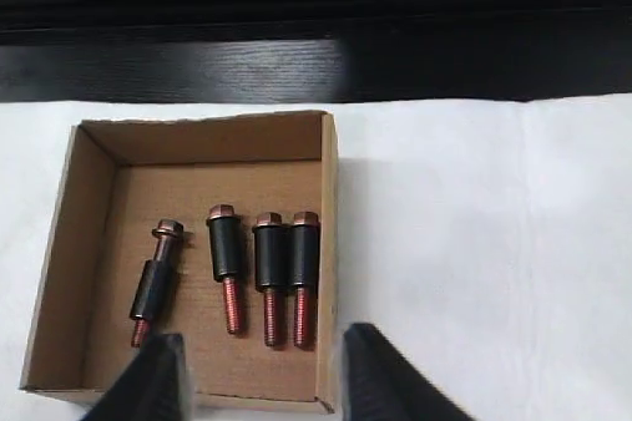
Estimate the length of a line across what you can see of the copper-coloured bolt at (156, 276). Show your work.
Actual size ≈ 7.9 cm
Edge pixels: (137, 346), (172, 219)
Apparent size = sqrt((172 - 137)^2 + (346 - 219)^2) = 132 px
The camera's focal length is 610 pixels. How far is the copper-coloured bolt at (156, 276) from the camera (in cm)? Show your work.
Distance from the camera = focal length * actual size / apparent size = 610 * 7.9 / 132 = 36.5 cm
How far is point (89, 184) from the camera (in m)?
0.377
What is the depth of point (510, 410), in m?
0.302
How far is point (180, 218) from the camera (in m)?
0.387
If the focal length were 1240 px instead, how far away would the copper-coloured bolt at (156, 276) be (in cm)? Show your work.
Distance from the camera = focal length * actual size / apparent size = 1240 * 7.9 / 132 = 74.2 cm
